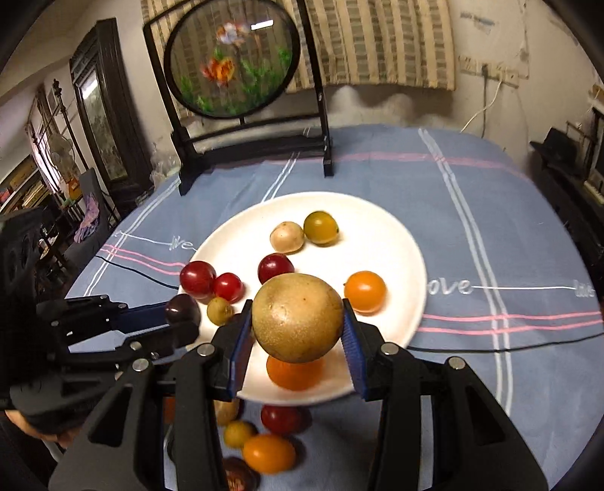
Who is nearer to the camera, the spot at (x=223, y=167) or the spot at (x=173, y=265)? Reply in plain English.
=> The nearer one is the spot at (x=173, y=265).
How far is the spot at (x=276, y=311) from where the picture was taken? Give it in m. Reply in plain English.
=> Maybe 0.098 m.
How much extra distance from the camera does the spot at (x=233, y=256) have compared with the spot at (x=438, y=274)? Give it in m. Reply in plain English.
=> 0.074 m more distance.
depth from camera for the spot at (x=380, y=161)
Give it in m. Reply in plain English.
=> Depth: 0.395 m.
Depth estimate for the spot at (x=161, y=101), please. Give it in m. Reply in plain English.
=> The spot at (x=161, y=101) sits about 1.041 m away.
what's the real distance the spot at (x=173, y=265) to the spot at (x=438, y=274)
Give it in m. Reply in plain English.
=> Somewhere around 0.344 m.
